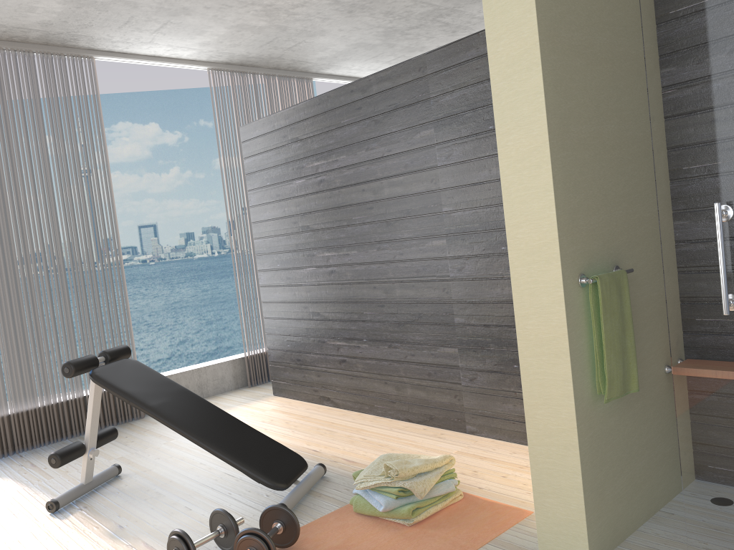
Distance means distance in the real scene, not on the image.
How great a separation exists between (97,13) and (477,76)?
2.46 m

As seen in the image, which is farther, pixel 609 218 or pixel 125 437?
pixel 125 437

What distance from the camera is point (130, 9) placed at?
13.1 ft

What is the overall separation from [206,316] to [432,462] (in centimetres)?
3192

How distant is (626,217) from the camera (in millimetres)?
2355

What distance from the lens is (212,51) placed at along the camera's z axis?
500 cm

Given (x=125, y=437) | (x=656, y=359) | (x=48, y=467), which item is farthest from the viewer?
(x=125, y=437)

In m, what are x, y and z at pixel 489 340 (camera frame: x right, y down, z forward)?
(0.66, 0.35, 3.41)

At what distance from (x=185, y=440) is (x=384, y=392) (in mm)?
1338

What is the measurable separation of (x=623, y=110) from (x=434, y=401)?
204 cm

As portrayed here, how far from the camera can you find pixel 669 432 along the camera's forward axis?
8.32ft

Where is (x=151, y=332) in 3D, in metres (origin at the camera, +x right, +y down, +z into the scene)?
(-11.13, 2.98, 32.85)

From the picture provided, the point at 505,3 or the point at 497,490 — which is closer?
the point at 505,3

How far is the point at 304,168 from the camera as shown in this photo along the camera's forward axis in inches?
174

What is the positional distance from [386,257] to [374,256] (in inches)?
4.4

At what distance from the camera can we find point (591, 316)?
211 centimetres

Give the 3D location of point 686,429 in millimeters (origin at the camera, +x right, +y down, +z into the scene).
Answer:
(926, 448, 1843)

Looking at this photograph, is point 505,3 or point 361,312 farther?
point 361,312

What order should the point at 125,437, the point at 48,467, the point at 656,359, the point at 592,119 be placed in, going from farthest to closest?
the point at 125,437 → the point at 48,467 → the point at 656,359 → the point at 592,119

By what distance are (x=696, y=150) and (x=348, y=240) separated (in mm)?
2642

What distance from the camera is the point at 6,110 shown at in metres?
4.30

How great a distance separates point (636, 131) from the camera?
95.7 inches

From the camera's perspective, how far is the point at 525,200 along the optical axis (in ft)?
6.94
